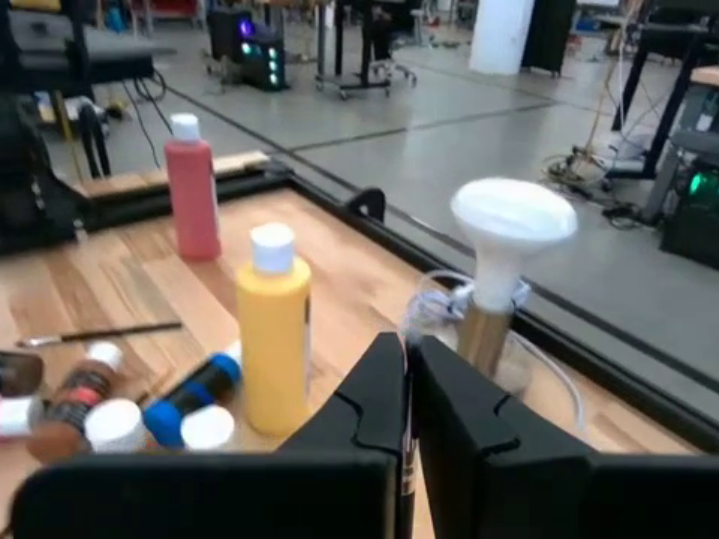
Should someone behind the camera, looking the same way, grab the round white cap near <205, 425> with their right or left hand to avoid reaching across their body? left
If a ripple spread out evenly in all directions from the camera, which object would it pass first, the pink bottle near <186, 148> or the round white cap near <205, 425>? the round white cap
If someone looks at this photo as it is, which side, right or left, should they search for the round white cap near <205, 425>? left
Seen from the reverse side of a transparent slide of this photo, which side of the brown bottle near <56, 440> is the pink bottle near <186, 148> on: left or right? left
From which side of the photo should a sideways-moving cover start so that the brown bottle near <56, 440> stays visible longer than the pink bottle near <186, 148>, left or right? right
